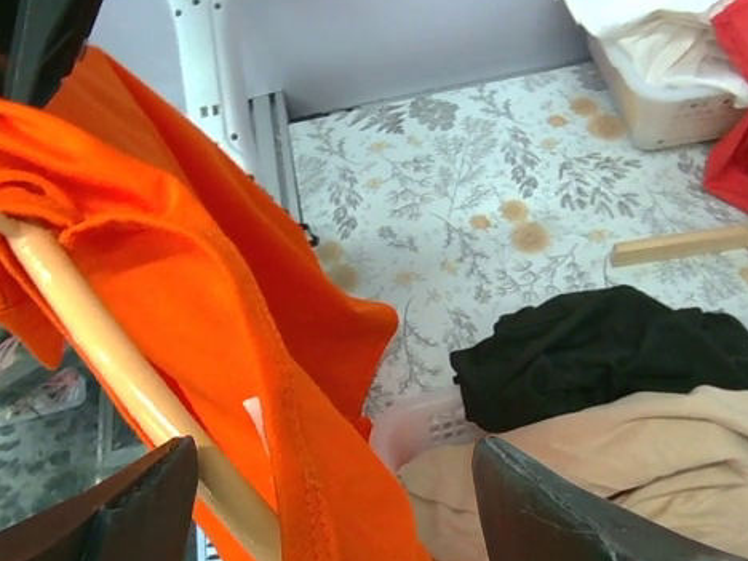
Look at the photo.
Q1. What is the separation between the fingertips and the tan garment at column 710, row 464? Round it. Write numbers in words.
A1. thirty centimetres

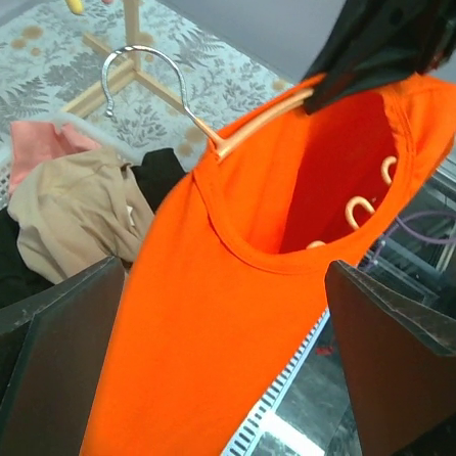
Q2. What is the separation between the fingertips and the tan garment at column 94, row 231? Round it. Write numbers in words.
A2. forty centimetres

